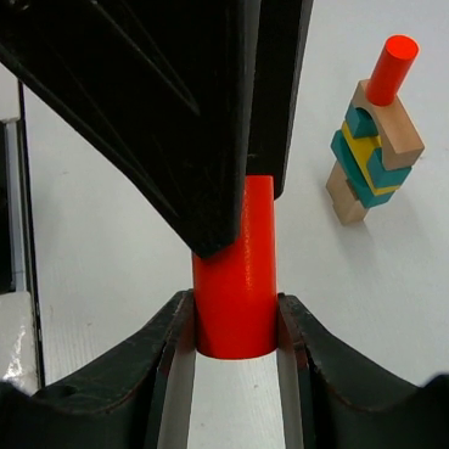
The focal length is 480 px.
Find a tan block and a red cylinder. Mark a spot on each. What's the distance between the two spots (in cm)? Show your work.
Tan block: at (349, 208), depth ≈ 45.6 cm
Red cylinder: at (235, 284), depth ≈ 12.7 cm
Offset in the image plane ≈ 11.5 cm
Depth offset = 45.6 - 12.7 = 32.9 cm
Distance = sqrt(offset in the image plane^2 + depth offset^2) = sqrt(11.5^2 + 32.9^2) = 34.9 cm
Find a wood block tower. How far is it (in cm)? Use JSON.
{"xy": [370, 170], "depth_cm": 39.8}
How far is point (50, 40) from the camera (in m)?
0.10
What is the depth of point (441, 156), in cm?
52.6
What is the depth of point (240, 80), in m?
0.10
